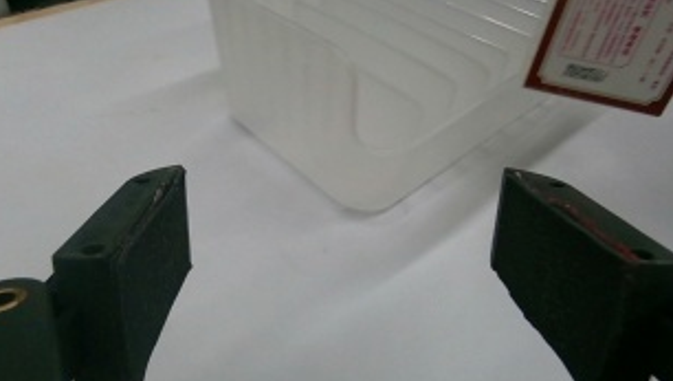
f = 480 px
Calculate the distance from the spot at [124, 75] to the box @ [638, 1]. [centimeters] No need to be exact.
30 cm
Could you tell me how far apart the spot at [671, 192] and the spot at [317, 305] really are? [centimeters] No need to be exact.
22 cm
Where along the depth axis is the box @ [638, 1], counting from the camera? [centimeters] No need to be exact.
20 cm
